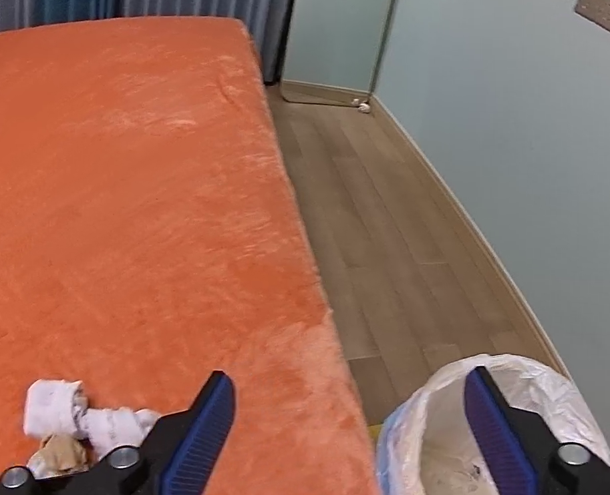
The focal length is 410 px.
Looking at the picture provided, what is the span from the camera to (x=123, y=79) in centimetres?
80.1

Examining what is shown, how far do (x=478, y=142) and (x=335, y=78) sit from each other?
3.255 ft

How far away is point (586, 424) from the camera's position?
346 mm

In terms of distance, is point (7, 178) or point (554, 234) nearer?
point (7, 178)

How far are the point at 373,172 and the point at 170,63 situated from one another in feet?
3.14

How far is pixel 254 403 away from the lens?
0.35 metres

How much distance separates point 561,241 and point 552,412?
0.79 m

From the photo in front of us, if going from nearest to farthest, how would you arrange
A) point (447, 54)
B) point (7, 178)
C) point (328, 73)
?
1. point (7, 178)
2. point (447, 54)
3. point (328, 73)

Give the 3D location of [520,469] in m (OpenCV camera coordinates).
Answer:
(0.044, 0.046, 0.068)

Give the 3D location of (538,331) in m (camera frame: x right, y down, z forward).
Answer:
(0.690, 0.246, 1.064)

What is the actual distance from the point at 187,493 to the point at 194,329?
0.34 m

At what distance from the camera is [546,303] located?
1044 mm

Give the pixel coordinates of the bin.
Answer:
(480, 475)

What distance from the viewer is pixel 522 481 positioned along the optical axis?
0.07 metres

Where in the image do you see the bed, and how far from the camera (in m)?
(79, 233), 0.466 m

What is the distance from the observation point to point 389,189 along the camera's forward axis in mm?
1552

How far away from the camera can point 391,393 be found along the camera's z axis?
0.92 metres

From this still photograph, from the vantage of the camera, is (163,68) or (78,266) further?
(163,68)

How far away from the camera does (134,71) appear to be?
2.751ft
